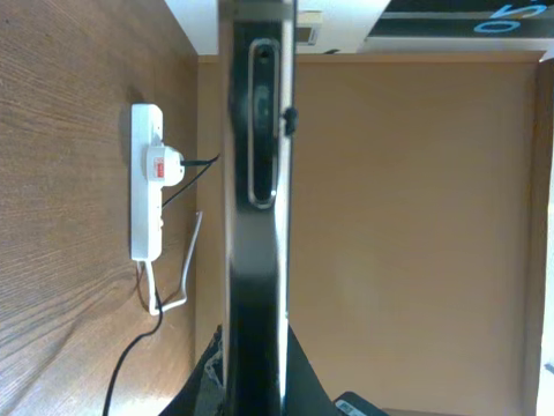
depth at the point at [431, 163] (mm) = 842
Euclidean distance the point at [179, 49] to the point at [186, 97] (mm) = 94
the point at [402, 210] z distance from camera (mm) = 844
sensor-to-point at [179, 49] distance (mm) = 698
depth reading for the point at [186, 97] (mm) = 753
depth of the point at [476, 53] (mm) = 841
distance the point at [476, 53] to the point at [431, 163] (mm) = 262
